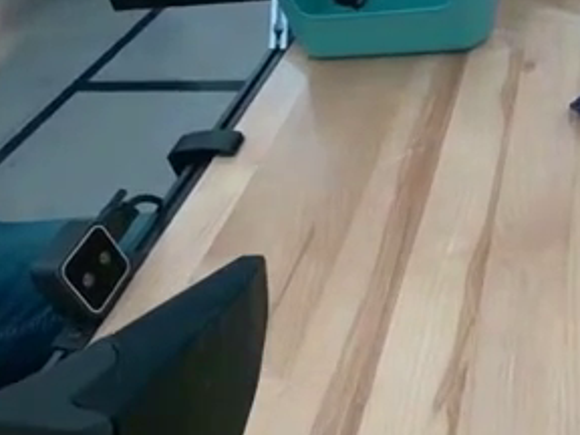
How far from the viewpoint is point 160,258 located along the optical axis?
0.45 meters

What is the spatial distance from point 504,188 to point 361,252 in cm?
10.1

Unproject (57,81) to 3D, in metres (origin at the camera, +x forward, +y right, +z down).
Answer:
(2.544, -0.865, -0.516)

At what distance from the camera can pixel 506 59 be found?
0.50 meters

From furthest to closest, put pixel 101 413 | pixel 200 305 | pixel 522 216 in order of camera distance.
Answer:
pixel 522 216 > pixel 200 305 > pixel 101 413

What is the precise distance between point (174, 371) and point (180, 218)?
407 mm

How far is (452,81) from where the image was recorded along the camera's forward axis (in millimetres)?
504

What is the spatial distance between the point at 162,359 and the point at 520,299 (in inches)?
11.91

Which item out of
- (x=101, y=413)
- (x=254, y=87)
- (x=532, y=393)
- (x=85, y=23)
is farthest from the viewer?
(x=85, y=23)

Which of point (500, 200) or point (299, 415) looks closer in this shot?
point (299, 415)

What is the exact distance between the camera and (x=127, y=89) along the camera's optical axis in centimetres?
237.1

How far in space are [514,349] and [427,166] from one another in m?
0.16

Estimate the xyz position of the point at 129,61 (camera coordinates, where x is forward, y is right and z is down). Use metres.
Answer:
(2.539, -0.602, -0.597)

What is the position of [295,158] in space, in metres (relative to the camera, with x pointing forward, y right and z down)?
(0.488, 0.005, -0.045)

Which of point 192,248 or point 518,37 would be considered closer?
point 192,248

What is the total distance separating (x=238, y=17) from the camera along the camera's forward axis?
259.2 cm

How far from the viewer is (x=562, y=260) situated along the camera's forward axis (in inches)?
13.79

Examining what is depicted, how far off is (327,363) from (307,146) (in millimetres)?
195

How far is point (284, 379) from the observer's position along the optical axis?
351mm

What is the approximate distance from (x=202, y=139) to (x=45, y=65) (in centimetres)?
239.5

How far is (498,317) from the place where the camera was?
0.34 metres

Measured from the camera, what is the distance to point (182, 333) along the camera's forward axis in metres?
0.08

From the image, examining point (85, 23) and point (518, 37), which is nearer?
point (518, 37)
